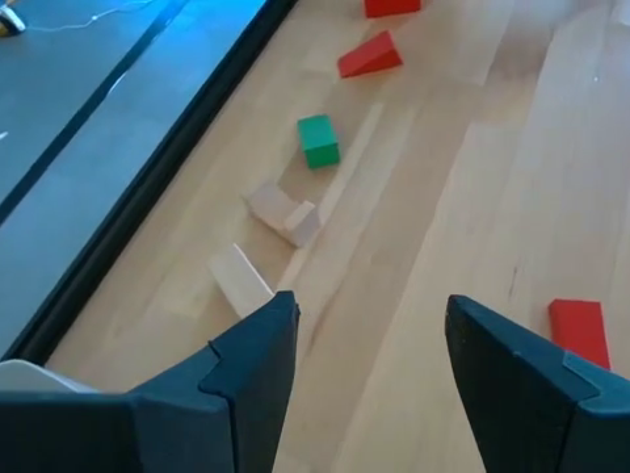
the small green cube located at (318, 141)/point (520, 428) farther from lens:
The small green cube located at (318, 141).
the red wedge located at (370, 57) camera distance:
17.4 inches.
more remote of point (72, 217) and the pale natural wood blocks located at (281, 213):
Point (72, 217).
point (604, 365) z distance from camera:
10.6 inches.
the pale natural wood blocks located at (281, 213) / the red wedge located at (370, 57) distance:
8.0 inches.
point (487, 347) z distance from camera:
3.1 inches.
straight-line distance the small green cube located at (318, 141) to point (616, 210):
10.0 inches.
point (404, 432) compared to point (616, 210), nearer:
Point (404, 432).
